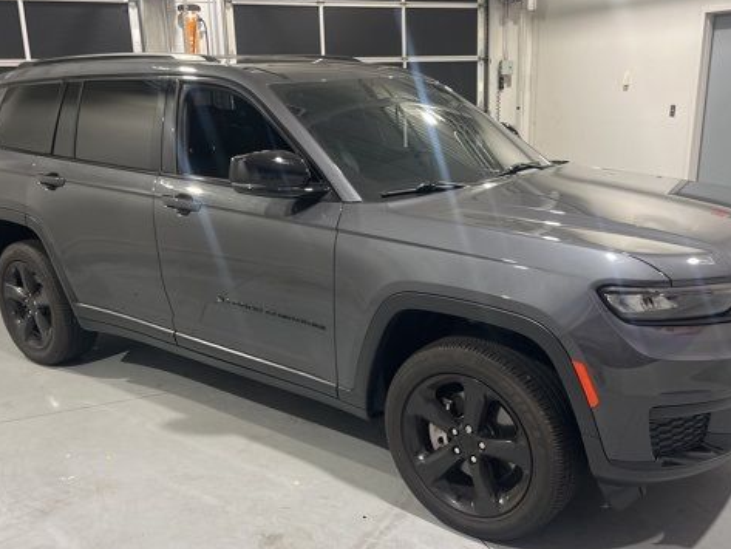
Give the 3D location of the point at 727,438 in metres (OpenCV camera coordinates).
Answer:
(1.19, 0.54, 2.45)

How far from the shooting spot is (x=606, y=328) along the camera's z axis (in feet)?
7.65

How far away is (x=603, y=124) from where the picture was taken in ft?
29.9

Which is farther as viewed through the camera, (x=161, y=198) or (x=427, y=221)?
(x=161, y=198)

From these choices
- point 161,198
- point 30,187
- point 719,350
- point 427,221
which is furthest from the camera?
point 30,187

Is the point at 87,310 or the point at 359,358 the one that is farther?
the point at 87,310

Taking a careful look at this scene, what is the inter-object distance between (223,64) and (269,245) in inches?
38.8

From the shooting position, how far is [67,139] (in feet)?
13.9

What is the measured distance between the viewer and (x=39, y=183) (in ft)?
14.1

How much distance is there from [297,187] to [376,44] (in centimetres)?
643

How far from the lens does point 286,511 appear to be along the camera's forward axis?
308cm

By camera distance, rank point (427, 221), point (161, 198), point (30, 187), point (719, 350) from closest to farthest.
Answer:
point (719, 350) < point (427, 221) < point (161, 198) < point (30, 187)

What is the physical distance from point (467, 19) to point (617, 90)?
2.06m

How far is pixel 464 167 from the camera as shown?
343cm

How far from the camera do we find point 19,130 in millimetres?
4580

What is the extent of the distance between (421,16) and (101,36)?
3.65 m

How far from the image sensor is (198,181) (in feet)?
11.7

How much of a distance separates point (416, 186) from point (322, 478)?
133 cm

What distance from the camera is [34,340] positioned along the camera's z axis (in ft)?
15.6

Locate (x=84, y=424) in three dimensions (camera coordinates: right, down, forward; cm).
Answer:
(-144, 77, 394)

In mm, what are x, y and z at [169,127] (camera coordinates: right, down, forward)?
(-942, -704, 3723)

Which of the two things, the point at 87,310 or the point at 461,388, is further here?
the point at 87,310

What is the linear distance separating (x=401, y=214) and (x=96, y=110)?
2082 millimetres
